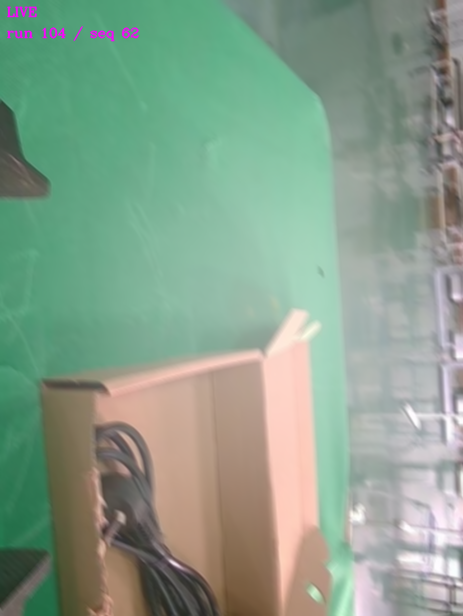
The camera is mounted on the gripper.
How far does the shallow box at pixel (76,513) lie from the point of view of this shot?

11.1 inches.

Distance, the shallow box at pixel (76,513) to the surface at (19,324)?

4.5 inches.

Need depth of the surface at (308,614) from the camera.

17.8 inches.

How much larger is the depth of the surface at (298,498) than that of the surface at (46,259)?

8.4 inches.

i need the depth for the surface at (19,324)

11.6 inches.

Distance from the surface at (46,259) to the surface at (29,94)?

3.9 inches.

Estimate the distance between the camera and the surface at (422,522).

152.8 inches.

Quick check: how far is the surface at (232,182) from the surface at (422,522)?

163.2 inches.

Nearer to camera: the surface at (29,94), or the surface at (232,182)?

The surface at (29,94).

